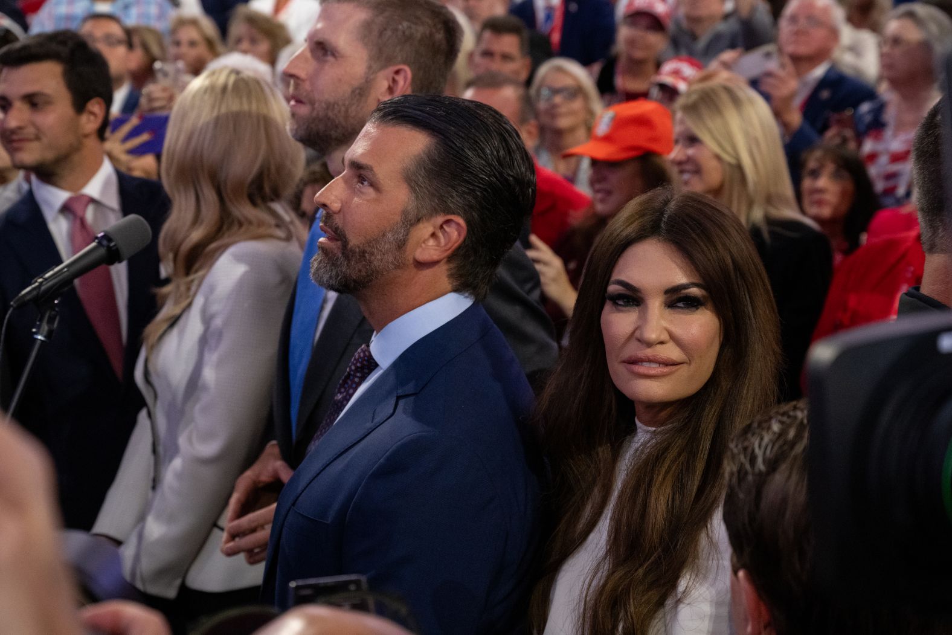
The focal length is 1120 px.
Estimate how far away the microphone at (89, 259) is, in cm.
242.6
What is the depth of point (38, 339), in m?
2.416
